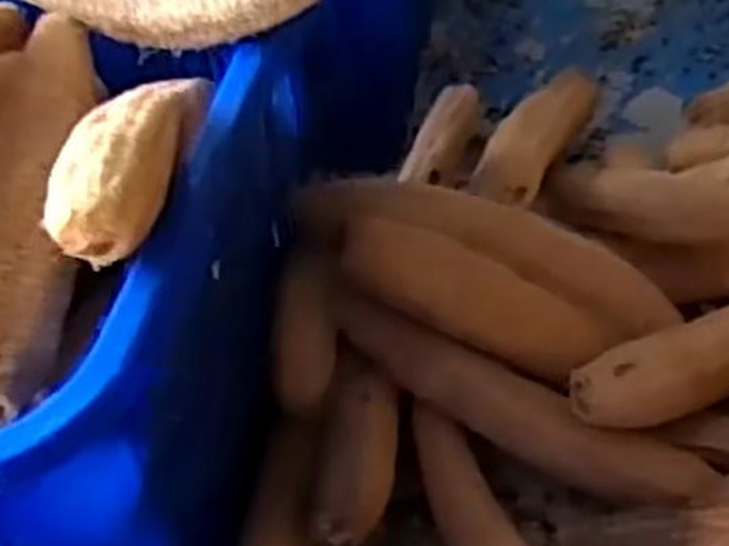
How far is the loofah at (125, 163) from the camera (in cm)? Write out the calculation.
Edge pixels: (182, 79), (95, 270)
Real span: about 13.0 cm
Span in pixels = sqrt((182 - 95)^2 + (270 - 79)^2) = 210 px
Focal length: about 1100 px
Depth = focal length * real span / span in pixels = 1100 * 13.0 / 210 = 68.1 cm
